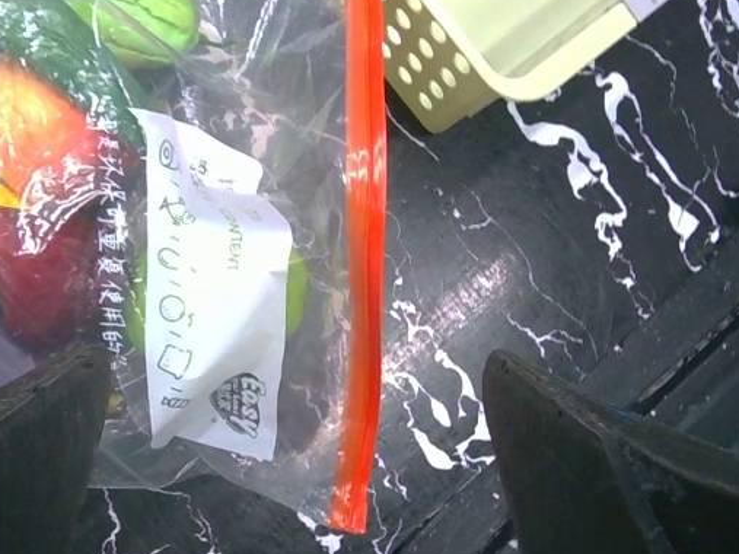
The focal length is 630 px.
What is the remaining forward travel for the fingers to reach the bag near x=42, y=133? Approximately 10.2 cm.
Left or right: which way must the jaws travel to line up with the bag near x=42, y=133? Left.
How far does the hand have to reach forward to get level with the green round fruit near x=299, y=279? Approximately 4.8 cm.
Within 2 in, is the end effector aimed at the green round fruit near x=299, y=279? Yes.
